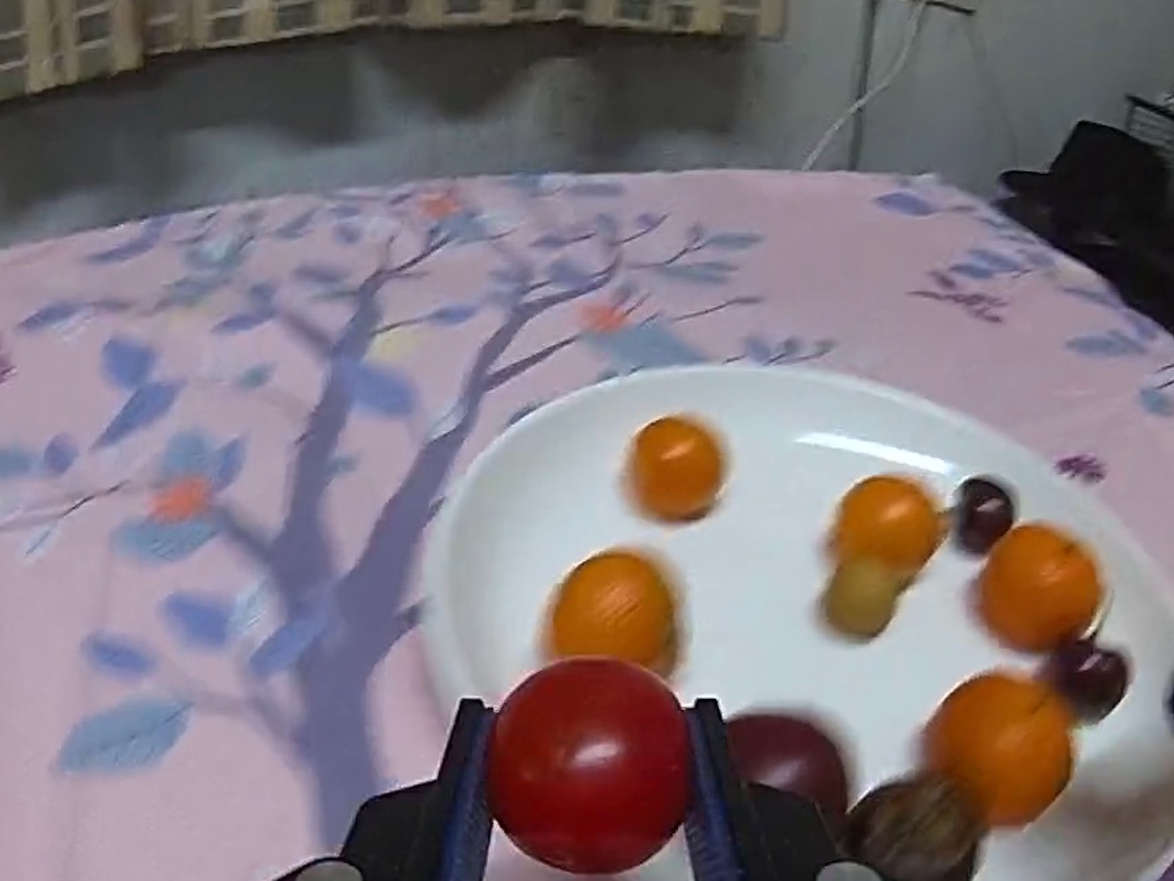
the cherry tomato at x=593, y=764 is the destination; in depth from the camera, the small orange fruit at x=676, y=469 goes closer
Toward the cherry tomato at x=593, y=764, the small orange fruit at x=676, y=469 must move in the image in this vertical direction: down.
